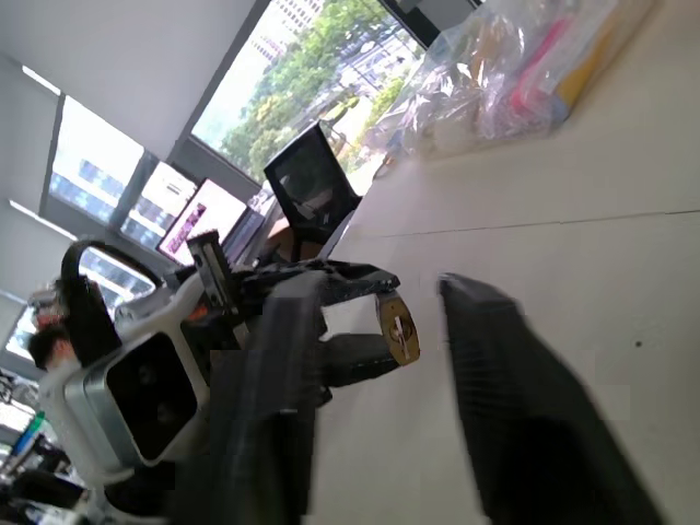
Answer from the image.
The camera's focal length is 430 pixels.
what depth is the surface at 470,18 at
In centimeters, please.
54.9 centimeters
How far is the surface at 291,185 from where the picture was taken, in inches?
47.2 inches
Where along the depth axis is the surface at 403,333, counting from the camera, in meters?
0.150 meters
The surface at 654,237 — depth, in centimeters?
25.0 centimeters
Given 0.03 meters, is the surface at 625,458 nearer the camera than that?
no
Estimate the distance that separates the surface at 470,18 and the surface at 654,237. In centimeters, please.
42.3 centimeters
